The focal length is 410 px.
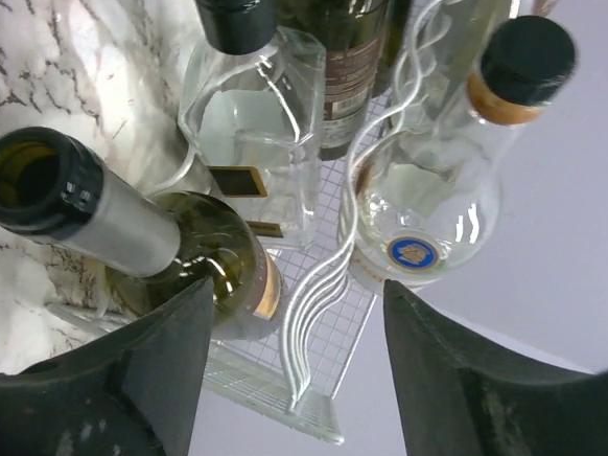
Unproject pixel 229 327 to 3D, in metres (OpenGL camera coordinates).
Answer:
(-0.038, -0.050, -0.207)

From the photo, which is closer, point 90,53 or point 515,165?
point 90,53

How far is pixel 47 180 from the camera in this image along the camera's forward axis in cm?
9.2

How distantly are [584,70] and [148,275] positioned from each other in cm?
46.7

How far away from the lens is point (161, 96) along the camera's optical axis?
0.21m

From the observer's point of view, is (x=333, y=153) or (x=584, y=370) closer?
(x=333, y=153)

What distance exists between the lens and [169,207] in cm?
18.2

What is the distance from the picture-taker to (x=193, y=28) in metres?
0.22

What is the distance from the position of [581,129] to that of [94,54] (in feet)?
1.60

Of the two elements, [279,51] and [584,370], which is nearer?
[279,51]

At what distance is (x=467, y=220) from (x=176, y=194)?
149 millimetres

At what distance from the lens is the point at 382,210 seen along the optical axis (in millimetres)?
221

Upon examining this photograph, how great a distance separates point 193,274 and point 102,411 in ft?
0.35

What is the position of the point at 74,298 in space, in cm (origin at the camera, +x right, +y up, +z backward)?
(-11.8, -3.6, -21.2)

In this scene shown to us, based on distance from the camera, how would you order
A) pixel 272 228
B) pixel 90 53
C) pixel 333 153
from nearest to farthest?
pixel 90 53 → pixel 272 228 → pixel 333 153

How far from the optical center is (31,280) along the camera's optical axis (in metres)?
0.18

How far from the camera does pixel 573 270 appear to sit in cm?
55.8

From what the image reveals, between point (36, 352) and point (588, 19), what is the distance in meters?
0.52

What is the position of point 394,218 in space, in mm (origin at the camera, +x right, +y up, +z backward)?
(48, 5, -217)

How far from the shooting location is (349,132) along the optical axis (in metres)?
0.35

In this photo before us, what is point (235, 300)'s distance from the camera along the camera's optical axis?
0.20 metres

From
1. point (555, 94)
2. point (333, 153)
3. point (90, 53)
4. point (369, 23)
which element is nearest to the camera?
point (555, 94)

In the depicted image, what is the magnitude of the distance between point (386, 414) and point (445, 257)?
42.4cm
